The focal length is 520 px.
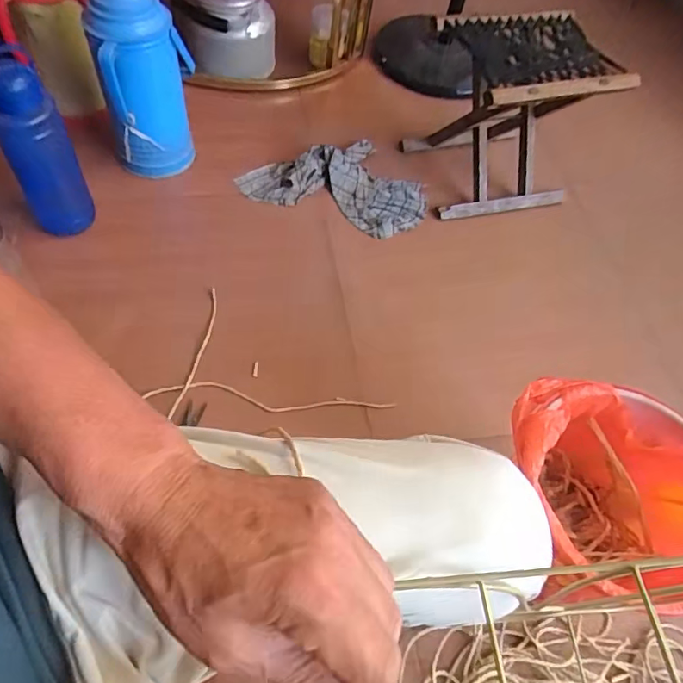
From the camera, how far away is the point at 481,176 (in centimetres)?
113.7

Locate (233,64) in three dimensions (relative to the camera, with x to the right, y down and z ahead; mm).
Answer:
(-262, -674, 1267)

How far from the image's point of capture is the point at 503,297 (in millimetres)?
1049

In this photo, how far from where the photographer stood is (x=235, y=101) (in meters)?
1.25

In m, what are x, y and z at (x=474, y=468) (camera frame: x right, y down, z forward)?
(0.089, 0.085, 0.345)

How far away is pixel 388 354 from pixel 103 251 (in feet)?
1.96

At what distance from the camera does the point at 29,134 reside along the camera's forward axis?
0.80 meters

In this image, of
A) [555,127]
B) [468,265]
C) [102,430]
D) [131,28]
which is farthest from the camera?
[555,127]

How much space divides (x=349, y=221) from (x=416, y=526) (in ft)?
2.84

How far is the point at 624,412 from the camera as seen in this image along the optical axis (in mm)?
645

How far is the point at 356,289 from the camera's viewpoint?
98.1cm

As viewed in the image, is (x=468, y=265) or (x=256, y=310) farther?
(x=468, y=265)

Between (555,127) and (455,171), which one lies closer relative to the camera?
(455,171)

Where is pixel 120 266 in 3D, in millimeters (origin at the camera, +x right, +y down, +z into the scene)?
(-437, -148, 1020)

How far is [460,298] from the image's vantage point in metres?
1.03

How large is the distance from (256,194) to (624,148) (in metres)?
1.08

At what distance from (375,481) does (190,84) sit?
3.978ft

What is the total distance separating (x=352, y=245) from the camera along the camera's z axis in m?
1.04

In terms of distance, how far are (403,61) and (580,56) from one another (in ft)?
1.76

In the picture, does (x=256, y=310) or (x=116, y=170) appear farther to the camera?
(x=116, y=170)

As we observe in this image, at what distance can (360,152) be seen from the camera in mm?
1165

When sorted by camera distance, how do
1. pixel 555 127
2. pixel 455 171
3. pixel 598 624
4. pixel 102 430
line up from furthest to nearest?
pixel 555 127
pixel 455 171
pixel 598 624
pixel 102 430

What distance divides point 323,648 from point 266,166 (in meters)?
1.05
